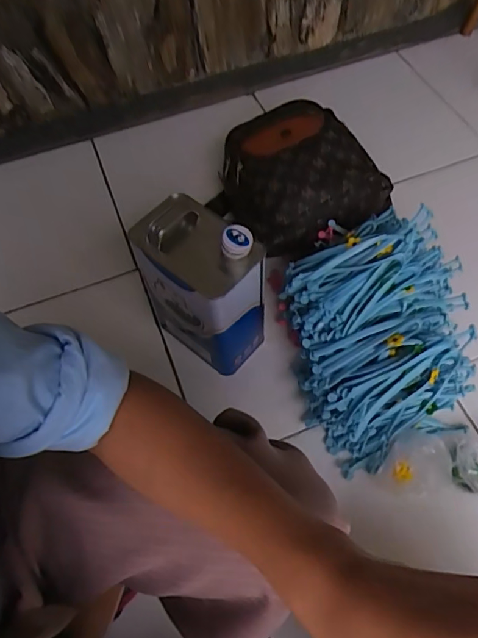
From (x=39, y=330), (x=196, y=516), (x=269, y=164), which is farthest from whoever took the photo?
(x=269, y=164)

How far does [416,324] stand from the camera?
0.658m

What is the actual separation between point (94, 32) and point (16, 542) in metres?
0.867

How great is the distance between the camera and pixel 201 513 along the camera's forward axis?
254 millimetres

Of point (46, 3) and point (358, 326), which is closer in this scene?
point (358, 326)

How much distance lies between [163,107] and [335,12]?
420 millimetres

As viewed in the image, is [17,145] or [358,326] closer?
[358,326]

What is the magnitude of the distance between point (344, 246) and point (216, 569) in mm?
497

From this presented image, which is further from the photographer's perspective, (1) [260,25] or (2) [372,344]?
(1) [260,25]

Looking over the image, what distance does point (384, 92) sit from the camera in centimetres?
108.0

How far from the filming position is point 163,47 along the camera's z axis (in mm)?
920

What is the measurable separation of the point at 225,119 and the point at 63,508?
913 millimetres

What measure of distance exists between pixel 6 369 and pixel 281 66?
1.008 m

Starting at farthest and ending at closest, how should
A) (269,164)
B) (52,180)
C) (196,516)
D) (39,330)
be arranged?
(52,180) > (269,164) > (39,330) > (196,516)

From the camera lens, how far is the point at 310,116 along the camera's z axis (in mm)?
798

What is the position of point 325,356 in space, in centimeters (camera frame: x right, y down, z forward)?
(12.5, 5.4, 66.6)

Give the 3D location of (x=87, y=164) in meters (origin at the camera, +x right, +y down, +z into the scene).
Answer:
(-0.320, -0.327, 0.975)

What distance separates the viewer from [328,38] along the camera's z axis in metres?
1.050

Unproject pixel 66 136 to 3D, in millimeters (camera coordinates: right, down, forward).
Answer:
(-361, -381, 965)

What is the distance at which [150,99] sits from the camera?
3.229 feet

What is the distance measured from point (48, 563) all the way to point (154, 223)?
1.279 feet

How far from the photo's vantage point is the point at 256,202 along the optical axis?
30.76 inches

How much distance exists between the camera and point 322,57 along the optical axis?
1.044 meters
